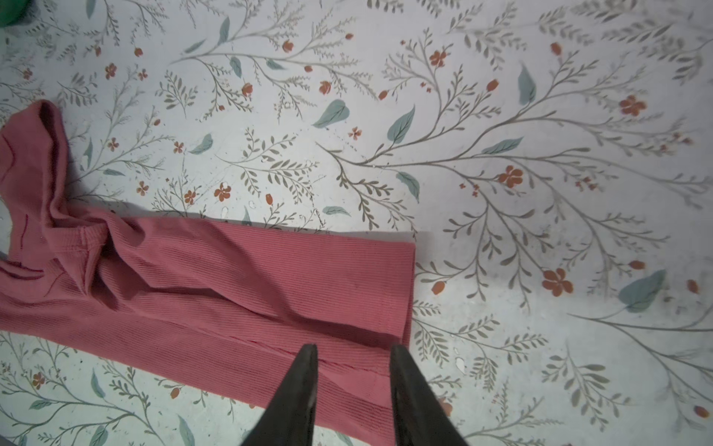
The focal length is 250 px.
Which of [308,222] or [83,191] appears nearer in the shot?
[308,222]

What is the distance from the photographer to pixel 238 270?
0.204 metres

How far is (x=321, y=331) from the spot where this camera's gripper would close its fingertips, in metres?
0.106

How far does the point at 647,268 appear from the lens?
165 mm

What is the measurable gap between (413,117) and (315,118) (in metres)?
0.084

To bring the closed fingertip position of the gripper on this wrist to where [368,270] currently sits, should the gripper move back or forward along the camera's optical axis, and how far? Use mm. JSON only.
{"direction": "forward", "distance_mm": 96}

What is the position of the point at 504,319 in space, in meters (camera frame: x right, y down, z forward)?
(0.108, 0.069, 0.179)

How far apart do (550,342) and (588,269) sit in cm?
5.4

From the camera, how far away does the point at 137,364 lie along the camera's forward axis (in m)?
0.226

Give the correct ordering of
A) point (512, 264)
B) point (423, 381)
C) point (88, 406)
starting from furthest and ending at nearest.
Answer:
1. point (88, 406)
2. point (512, 264)
3. point (423, 381)

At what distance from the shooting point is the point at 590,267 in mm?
171

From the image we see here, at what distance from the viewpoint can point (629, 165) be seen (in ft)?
0.563

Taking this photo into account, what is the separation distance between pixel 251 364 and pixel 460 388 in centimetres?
16.4

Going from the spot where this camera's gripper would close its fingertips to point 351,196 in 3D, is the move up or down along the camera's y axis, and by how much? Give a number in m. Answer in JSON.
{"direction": "up", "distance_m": 0.067}

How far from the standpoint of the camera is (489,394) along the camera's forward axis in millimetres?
177

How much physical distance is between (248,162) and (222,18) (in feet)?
0.474

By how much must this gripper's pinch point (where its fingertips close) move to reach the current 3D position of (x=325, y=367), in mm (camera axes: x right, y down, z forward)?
(-20, 52, 87)

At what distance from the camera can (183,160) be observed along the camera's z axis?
0.799 ft

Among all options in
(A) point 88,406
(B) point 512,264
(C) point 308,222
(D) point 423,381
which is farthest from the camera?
(A) point 88,406

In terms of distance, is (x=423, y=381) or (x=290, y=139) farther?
(x=290, y=139)

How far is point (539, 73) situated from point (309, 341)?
0.256 meters

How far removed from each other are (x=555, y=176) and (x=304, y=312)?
0.211 metres

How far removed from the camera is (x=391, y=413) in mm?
178

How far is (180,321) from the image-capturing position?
205 mm

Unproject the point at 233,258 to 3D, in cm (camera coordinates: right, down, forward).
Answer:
(-10.1, 3.3, 20.8)

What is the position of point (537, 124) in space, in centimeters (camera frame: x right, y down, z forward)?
(13.6, -6.4, 18.5)

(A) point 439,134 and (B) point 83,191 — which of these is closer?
(A) point 439,134
